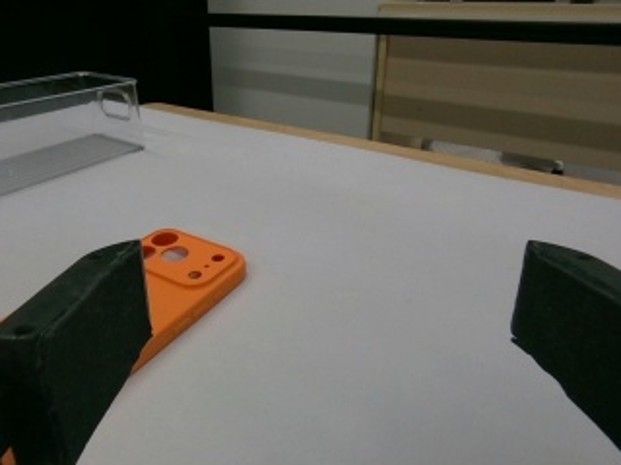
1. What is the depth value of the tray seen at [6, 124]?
The camera is 341 mm from the tray seen at [6, 124].
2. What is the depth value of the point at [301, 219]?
The camera is 325 mm from the point at [301, 219].
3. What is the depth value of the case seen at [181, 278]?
The camera is 236 mm from the case seen at [181, 278].
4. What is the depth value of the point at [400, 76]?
The camera is 1454 mm from the point at [400, 76].
